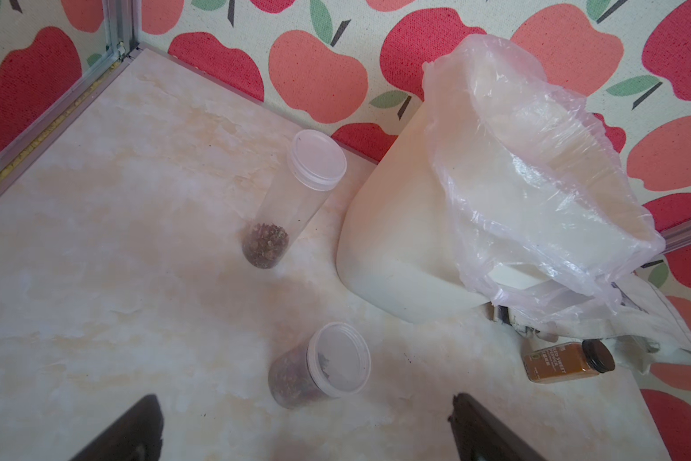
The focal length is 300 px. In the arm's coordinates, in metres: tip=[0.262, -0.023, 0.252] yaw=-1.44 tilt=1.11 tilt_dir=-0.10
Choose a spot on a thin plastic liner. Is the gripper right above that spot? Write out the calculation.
Thin plastic liner: at (545, 211)
Going straight down, the gripper lands at: (201, 436)
Offset right in the image ≈ 0.186 m
Offset up in the image ≈ 0.126 m
Image right, in the arm's axes = (cos(yaw), sin(yaw)) = (cos(-1.44), sin(-1.44)) = (0.130, -0.991)
Image up, in the arm's axes = (-sin(yaw), cos(yaw)) = (0.991, 0.130)
Move = offset right · image right + offset up · image up = 0.186 · (0.130, -0.991) + 0.126 · (0.991, 0.130) = (0.149, -0.168) m
Goal = tip + move = (0.262, -0.023) + (0.149, -0.168) = (0.411, -0.191) m
Length of the move = √(0.149² + (-0.168)²) = 0.225 m
Lined up (within 0.02 m)? 0.225 ≥ 0.02, so no
